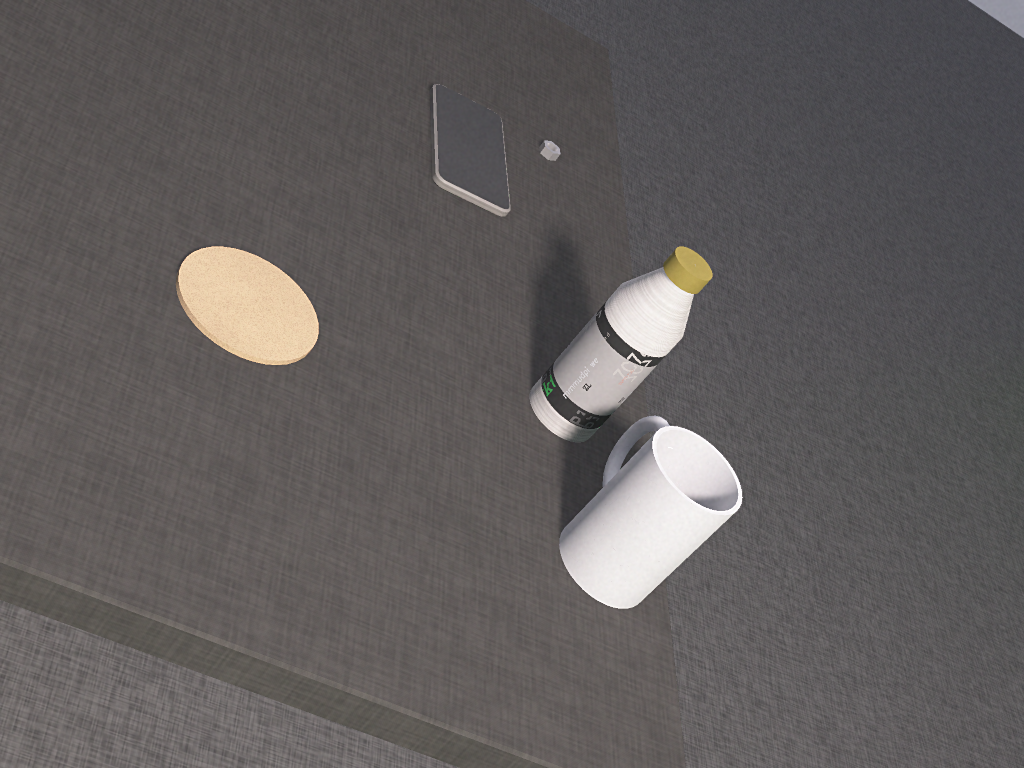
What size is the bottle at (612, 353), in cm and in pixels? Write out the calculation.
Physical span ≈ 15.9 cm
Edges: (546, 426), (700, 257)
Apparent span = √((700 - 546)² + (426 - 257)²) = 229 px
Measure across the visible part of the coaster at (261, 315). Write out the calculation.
Physical span ≈ 9.4 cm
Edges: (183, 263), (311, 348)
Apparent span = √((311 - 183)² + (348 - 263)²) = 154 px
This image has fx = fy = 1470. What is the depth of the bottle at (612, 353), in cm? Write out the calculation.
Depth = focal length × physical span / apparent span = 1470 × 15.9 / 229 = 102.1 cm
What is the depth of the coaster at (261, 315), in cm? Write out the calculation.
Depth = focal length × physical span / apparent span = 1470 × 9.4 / 154 = 89.7 cm
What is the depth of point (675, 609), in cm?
207.9
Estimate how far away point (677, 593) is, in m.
2.106
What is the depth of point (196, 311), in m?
0.878
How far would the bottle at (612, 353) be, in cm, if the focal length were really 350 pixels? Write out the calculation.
Depth = focal length × physical span / apparent span = 350 × 15.9 / 229 = 24.3 cm
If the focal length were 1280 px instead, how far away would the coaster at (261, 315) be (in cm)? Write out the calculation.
Depth = focal length × physical span / apparent span = 1280 × 9.4 / 154 = 78.1 cm
